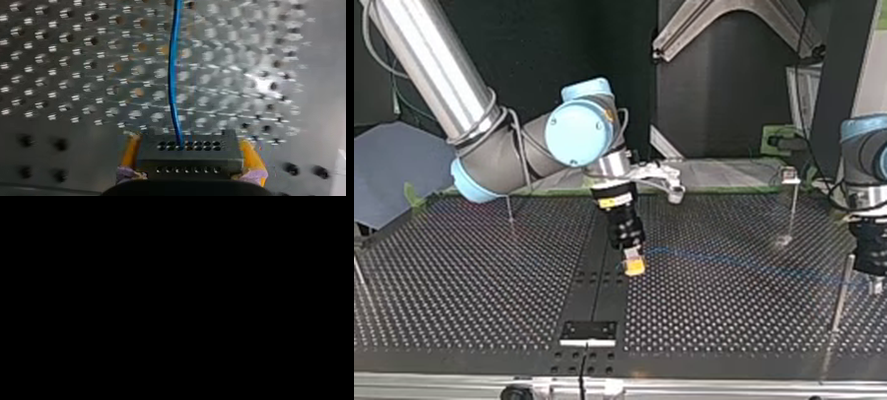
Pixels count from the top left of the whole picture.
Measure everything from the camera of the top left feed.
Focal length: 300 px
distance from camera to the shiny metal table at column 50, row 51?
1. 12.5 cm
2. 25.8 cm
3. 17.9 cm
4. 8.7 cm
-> 2
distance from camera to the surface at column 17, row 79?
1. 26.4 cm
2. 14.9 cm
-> 1
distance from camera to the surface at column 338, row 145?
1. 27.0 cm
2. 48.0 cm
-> 1
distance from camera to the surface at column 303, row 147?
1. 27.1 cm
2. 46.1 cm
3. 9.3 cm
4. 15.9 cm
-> 1
